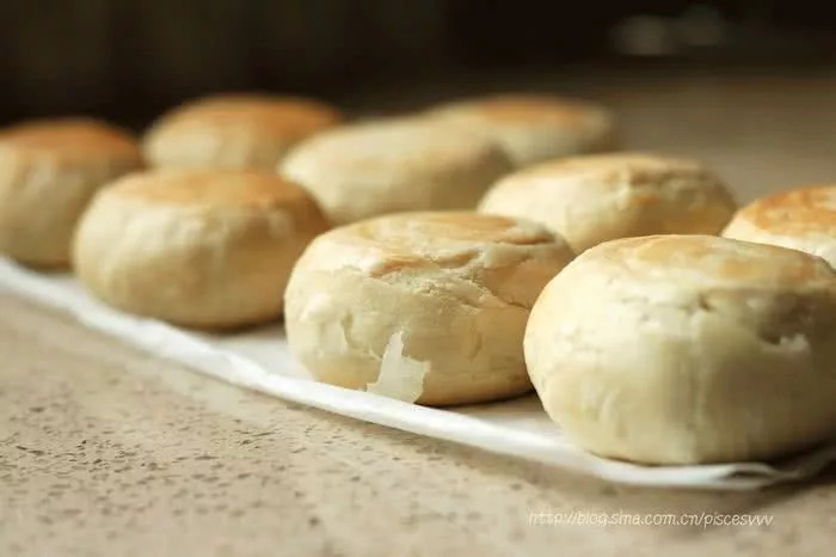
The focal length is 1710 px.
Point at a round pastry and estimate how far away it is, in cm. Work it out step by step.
Location: (420, 305)
Edge pixels: (287, 324), (571, 257)
Apparent span = √((571 - 287)² + (324 - 257)²) = 292 px
Real span ≈ 6.0 cm
Depth = focal length · real span / apparent span = 1710 · 6.0 / 292 = 35.1 cm
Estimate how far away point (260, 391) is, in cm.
36.5
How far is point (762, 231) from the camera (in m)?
0.355
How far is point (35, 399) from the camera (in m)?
0.371
